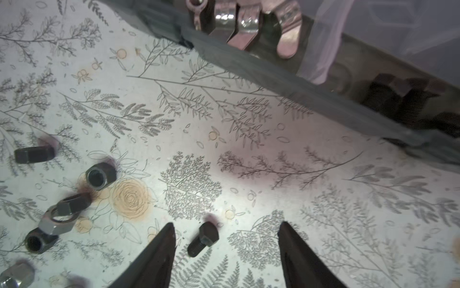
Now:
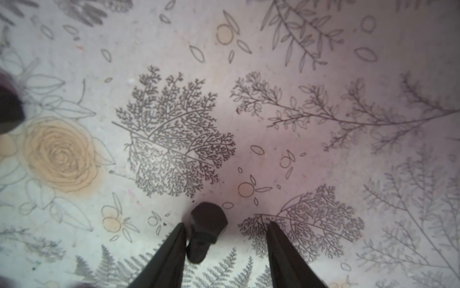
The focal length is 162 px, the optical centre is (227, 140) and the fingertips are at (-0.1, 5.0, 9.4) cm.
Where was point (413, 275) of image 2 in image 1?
[354, 277]
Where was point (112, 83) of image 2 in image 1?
[159, 160]
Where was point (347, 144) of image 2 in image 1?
[284, 185]
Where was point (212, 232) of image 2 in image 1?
[209, 239]
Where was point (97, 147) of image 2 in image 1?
[149, 192]
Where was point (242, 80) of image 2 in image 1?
[222, 155]
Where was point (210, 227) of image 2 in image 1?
[209, 236]
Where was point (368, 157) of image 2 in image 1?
[298, 192]
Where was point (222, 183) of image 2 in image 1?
[216, 211]
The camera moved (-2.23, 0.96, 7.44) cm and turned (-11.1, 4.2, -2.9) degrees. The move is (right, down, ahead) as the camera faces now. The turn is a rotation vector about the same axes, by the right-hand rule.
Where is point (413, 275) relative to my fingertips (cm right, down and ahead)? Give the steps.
Match in image 1: (354, 277)
Lens distortion: small
Corrected for the turn = (354, 277) rotated by (11.1, -4.2, 2.9) degrees = (317, 230)
Disparity in x = 317 - 413 = -96 px
Pixels from centre = 317 - 227 = 90 px
Depth = (focal length * move right - pixels from centre * move ahead) / disparity = (162 * (-2.23) - 90 * 7.44) / (-96) = (-361.26 - 669.6) / (-96) = -1030.86 / (-96) = 10.7 cm
Right of the camera ≈ 12.3 cm
Down from the camera ≈ 8.4 cm
Offset = (right, down, depth) - fingertips = (12.3, 8.4, 10.7) - (-0.1, 5.0, 9.4) = (12.4, 3.4, 1.3) cm
Between the fingers? no
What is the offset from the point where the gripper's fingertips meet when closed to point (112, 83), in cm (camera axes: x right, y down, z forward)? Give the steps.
Match in image 1: (159, 160)
Lens distortion: small, but non-square pixels can throw off triangulation
Depth ≈ 7.5 cm
Right of the camera = (x - centre x) * depth / focal length = (112 - 227) * 7.5 / 162 = -5.3 cm
Down from the camera = (y - centre y) * depth / focal length = (83 - 140) * 7.5 / 162 = -2.6 cm
Offset = (right, down, depth) - fingertips = (-5.3, -2.6, 7.5) - (-0.1, 5.0, 9.4) = (-5.2, -7.6, -1.9) cm
Between the fingers? no
